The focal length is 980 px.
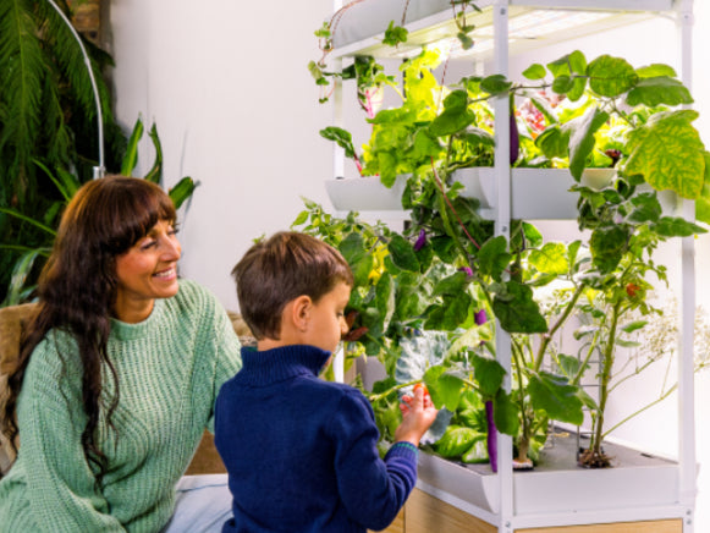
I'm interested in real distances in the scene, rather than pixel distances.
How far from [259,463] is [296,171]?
6.01 ft

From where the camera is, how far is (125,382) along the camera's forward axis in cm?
157

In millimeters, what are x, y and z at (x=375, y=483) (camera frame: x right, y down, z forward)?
(26, 275, 1244)

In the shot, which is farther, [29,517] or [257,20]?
[257,20]

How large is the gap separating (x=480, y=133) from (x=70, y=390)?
0.73m

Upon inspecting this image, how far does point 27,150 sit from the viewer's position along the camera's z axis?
17.4ft

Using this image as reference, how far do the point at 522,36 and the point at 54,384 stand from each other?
955 millimetres

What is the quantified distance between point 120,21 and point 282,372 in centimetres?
492

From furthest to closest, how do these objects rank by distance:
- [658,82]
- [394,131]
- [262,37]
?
[262,37] > [394,131] > [658,82]

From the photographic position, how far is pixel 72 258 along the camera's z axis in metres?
1.52

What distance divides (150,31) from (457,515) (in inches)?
164

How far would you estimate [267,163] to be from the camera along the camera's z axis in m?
3.32

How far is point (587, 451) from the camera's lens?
1.45 metres

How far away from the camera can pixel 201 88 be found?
4197 mm

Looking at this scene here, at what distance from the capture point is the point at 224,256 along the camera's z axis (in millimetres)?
3813

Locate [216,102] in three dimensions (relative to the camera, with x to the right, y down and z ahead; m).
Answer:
(-0.56, -0.66, 3.95)

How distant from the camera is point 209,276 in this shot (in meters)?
4.05

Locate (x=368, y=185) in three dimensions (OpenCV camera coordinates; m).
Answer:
(0.02, -0.14, 1.65)

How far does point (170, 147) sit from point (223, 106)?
984mm

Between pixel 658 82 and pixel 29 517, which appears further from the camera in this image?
pixel 29 517

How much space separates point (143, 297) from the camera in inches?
62.4

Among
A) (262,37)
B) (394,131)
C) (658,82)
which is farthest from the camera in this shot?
(262,37)
